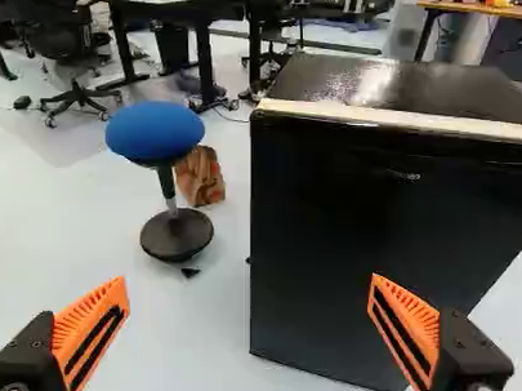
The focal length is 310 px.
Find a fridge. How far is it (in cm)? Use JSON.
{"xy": [374, 238], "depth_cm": 55.2}
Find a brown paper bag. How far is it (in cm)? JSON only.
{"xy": [200, 174], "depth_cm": 143.1}
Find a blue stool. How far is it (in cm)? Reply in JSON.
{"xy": [156, 134], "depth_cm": 89.4}
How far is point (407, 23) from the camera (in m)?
2.908
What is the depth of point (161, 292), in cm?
117.6
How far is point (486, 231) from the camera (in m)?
0.483
